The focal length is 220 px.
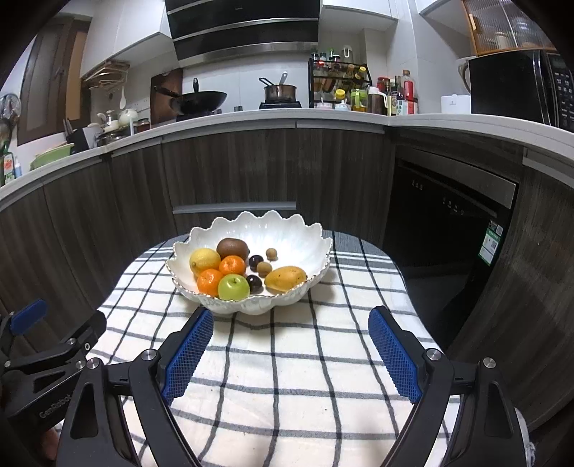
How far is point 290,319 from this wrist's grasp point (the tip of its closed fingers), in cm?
19.6

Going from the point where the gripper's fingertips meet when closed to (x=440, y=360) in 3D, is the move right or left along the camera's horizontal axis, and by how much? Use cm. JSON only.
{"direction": "right", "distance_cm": 5.5}

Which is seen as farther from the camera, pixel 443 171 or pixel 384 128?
pixel 384 128

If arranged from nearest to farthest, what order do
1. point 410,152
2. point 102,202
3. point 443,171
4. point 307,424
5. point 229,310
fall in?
point 307,424 < point 229,310 < point 443,171 < point 410,152 < point 102,202

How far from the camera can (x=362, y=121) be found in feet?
2.369

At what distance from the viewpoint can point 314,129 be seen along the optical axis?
2.508ft

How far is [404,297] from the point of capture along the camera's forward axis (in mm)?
336

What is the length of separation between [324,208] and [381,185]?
0.886 ft

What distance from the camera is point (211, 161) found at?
0.834 meters

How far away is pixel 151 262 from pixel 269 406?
1.367 feet

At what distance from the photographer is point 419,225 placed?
62.8 centimetres

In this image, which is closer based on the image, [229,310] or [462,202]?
[229,310]

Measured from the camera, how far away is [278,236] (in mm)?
473

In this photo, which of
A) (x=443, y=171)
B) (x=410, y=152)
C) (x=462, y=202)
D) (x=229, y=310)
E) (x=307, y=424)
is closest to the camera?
(x=307, y=424)

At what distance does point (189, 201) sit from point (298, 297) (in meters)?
0.834

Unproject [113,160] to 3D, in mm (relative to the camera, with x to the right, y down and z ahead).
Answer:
(-904, -444, 791)

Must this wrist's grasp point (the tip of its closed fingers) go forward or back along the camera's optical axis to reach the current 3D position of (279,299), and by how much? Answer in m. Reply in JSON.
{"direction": "forward", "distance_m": 0.148}

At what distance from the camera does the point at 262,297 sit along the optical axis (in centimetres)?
25.5

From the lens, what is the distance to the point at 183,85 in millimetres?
1071

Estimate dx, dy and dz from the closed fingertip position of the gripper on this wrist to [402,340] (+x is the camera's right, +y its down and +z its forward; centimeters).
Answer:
(4.6, 0.2, -5.1)

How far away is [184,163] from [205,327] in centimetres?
93.5

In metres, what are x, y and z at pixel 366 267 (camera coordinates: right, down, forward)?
(0.151, 0.039, 0.421)

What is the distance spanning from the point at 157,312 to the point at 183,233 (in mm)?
777

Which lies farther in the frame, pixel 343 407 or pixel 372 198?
pixel 372 198

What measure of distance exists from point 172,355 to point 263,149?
2.820 ft

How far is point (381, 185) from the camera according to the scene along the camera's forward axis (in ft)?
2.828

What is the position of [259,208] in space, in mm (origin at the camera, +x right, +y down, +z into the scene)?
(-131, -167, 927)
